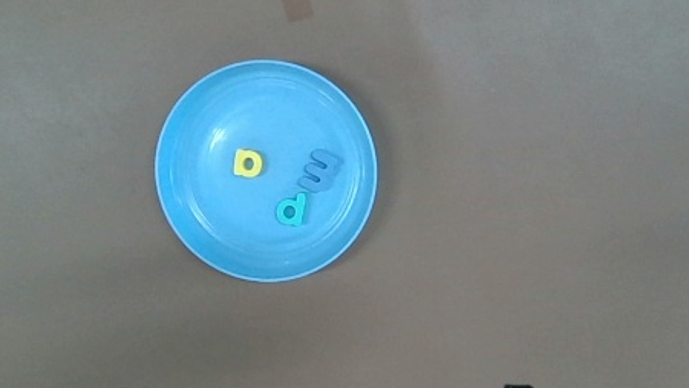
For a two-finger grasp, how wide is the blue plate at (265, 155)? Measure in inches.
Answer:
7.8 inches
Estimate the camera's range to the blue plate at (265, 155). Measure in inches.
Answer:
21.5 inches
